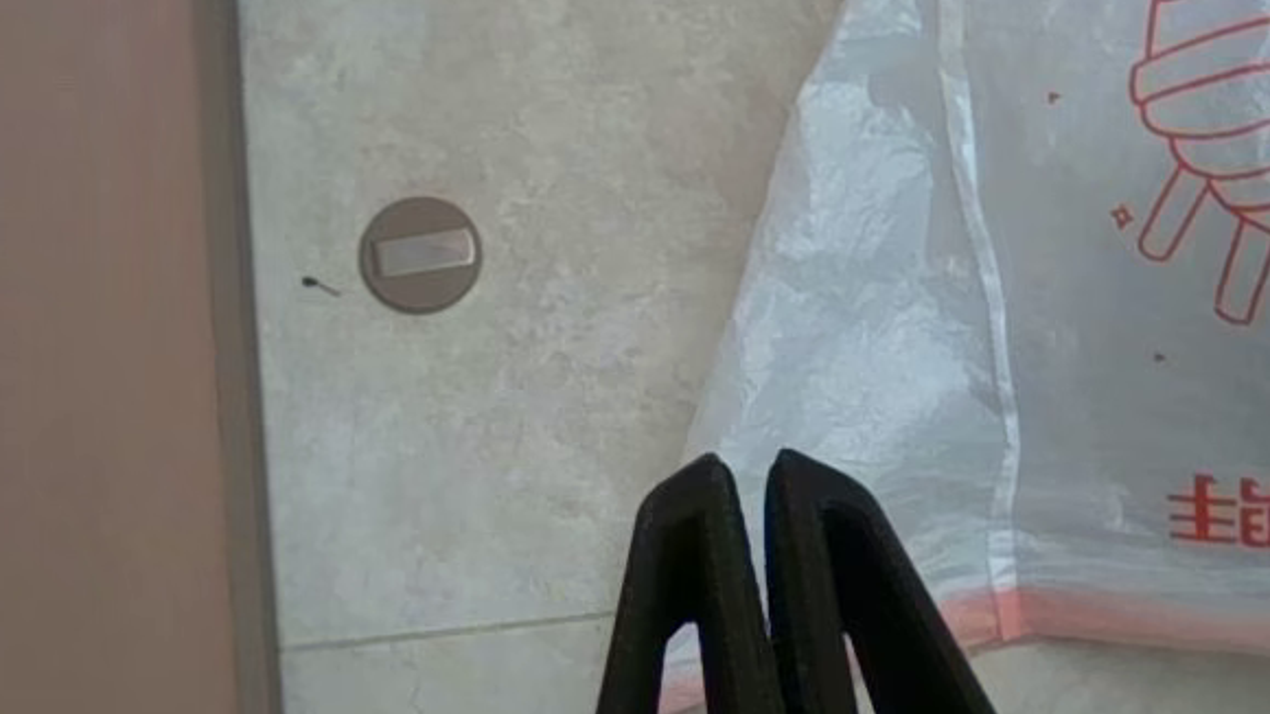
### The round metal disc at (417, 237) is fixed in place; which horizontal direction should the trash bag at (1098, 320) be shifted to reach it?
left

### Quick one: the round metal disc at (417, 237) narrower than 10 cm?
yes

